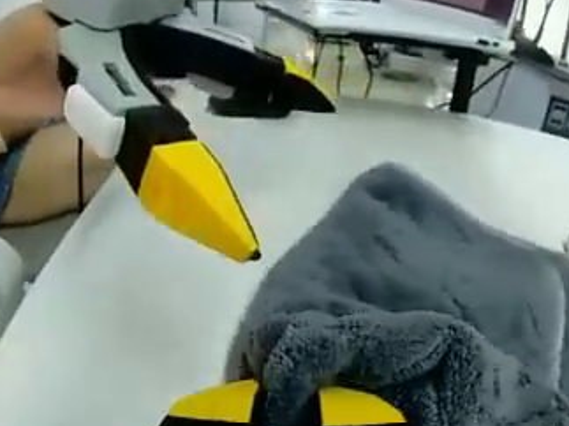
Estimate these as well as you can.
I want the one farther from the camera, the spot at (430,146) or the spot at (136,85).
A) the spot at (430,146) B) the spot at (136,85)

A) the spot at (430,146)

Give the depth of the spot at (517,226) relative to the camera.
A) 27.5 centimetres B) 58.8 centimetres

A) 27.5 centimetres

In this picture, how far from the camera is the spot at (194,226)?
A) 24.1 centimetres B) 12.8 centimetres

B) 12.8 centimetres

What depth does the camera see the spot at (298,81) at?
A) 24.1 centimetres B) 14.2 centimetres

A) 24.1 centimetres

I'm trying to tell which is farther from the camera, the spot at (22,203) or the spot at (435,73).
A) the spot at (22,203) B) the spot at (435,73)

B) the spot at (435,73)

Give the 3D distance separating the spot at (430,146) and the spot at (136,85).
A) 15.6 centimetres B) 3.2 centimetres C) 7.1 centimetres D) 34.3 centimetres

D) 34.3 centimetres

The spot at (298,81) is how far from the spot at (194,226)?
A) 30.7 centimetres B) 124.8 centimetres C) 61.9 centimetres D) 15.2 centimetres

D) 15.2 centimetres

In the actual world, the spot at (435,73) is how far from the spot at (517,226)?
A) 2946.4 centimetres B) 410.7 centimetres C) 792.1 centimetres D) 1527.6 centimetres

B) 410.7 centimetres

